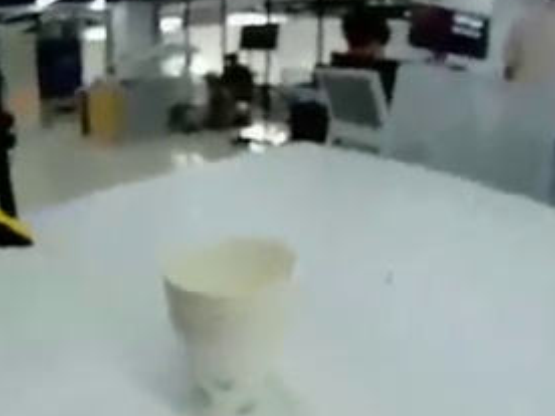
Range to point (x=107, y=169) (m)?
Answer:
Looks like 3.977 m.
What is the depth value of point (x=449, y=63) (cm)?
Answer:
The camera is 269.2 cm from point (x=449, y=63).
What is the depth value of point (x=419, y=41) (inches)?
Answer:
The camera is 104.4 in from point (x=419, y=41).
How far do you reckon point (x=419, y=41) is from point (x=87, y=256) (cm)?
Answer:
I get 277.7 cm.
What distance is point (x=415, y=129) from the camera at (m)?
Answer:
I'd say 1.041 m.
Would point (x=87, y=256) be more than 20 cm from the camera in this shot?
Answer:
Yes
